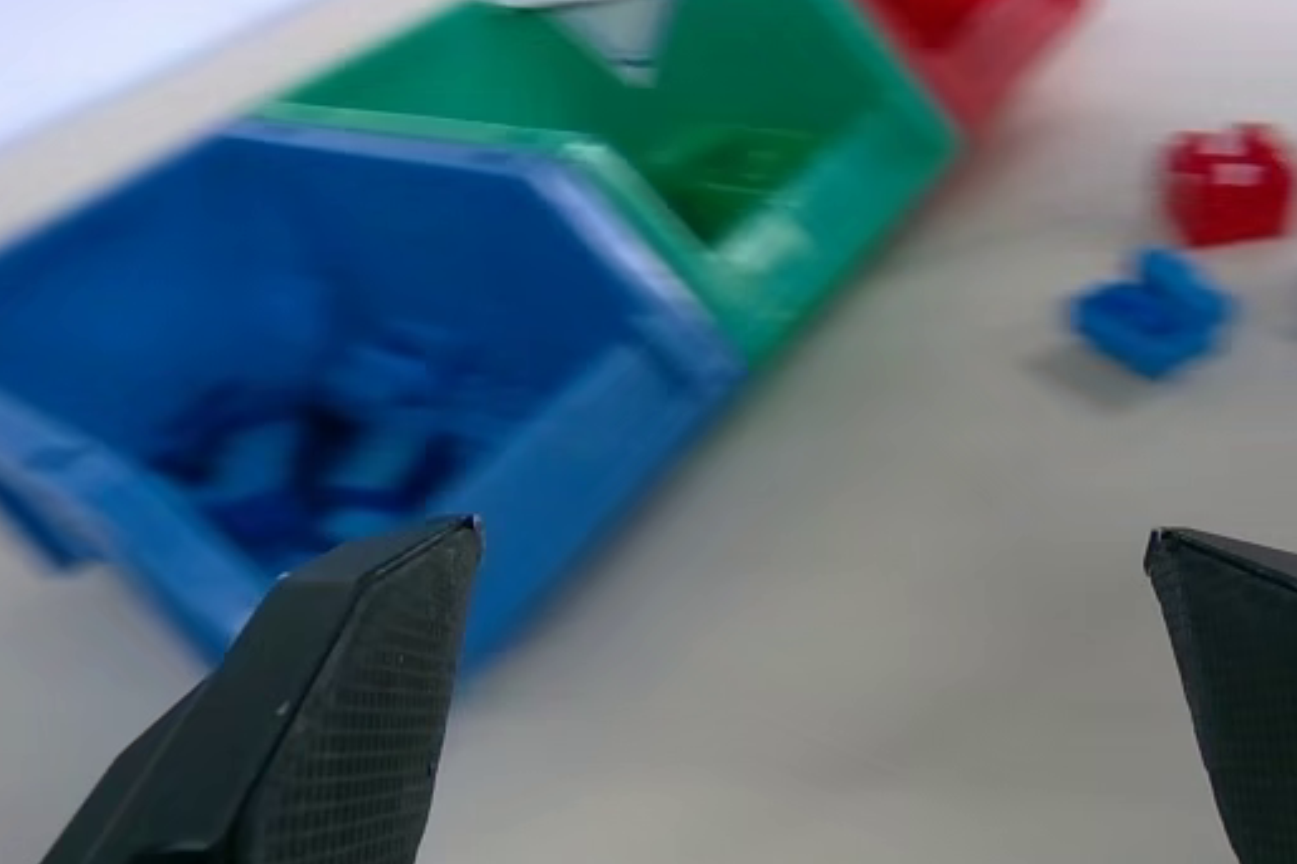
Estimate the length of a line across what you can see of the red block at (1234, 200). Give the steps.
True span ≈ 3.3 cm
Endpoints: (1225, 132), (1240, 239)
Apparent span = sqrt((1240 - 1225)^2 + (239 - 132)^2) = 108 px
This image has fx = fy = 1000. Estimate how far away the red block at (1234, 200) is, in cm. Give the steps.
Depth = focal length * true span / apparent span = 1000 * 3.3 / 108 = 30.6 cm
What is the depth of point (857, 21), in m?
0.297
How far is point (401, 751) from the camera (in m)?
0.079
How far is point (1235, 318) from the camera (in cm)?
27.5
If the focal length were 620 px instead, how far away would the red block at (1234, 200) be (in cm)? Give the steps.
Depth = focal length * true span / apparent span = 620 * 3.3 / 108 = 18.9 cm
